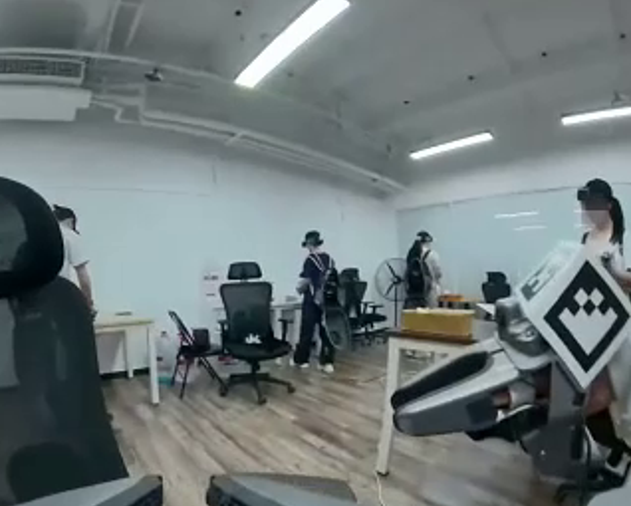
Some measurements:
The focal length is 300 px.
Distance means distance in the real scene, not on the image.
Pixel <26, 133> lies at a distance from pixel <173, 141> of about 5.6 feet.
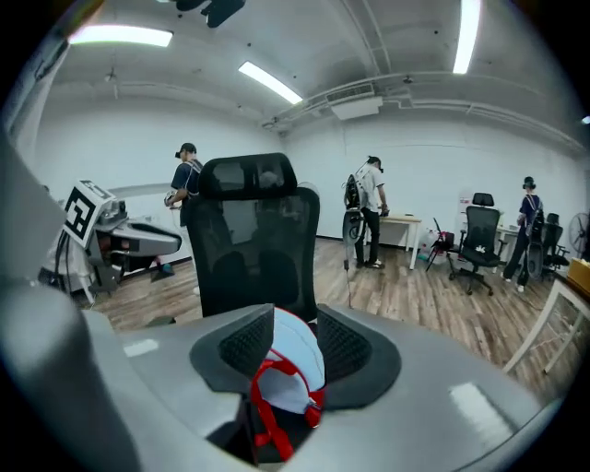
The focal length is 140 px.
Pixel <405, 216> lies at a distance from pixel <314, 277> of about 6.2 feet.
